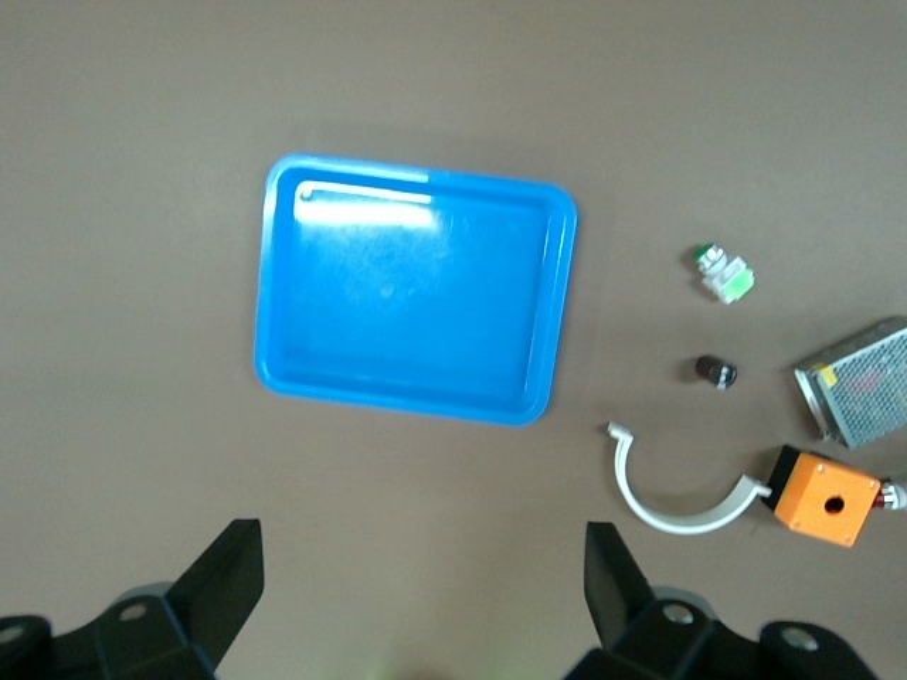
* **the blue tray at (x=410, y=292) breadth (centimetres):** 33.2
* **distance from camera to the blue tray at (x=410, y=292) (centimetres):** 62.2
